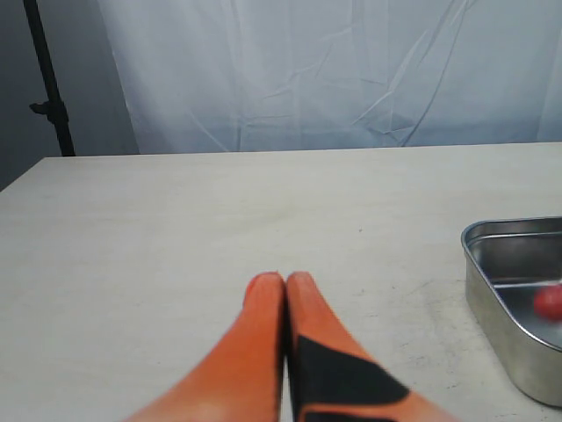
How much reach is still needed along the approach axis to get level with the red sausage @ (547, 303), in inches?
8.3 inches.
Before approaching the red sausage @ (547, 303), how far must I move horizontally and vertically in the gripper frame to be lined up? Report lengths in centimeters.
Right by 22.4 centimeters, down by 14.5 centimeters.
